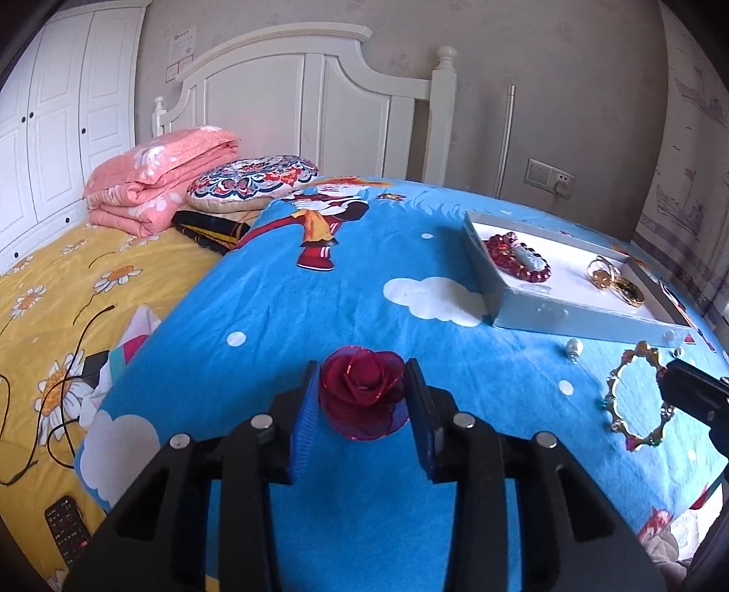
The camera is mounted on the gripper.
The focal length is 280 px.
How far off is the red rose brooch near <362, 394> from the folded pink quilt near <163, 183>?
It's about 94.4 centimetres.

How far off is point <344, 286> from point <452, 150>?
It's about 79.0 centimetres.

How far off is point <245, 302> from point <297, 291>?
It's about 4.0 centimetres.

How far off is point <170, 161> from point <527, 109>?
It's about 115.0 centimetres.

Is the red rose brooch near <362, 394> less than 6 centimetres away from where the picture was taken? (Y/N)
N

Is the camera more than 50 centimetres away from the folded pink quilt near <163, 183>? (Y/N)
Y

